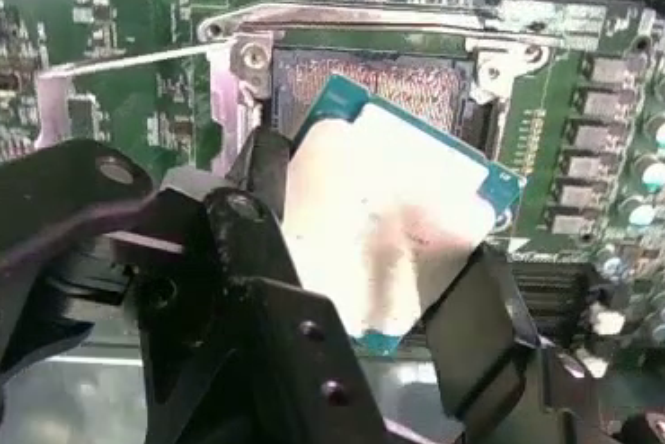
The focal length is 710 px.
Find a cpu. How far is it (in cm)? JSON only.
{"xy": [389, 229], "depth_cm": 14.4}
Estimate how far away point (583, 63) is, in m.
0.213
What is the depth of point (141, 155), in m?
0.230
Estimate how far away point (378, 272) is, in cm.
14.9
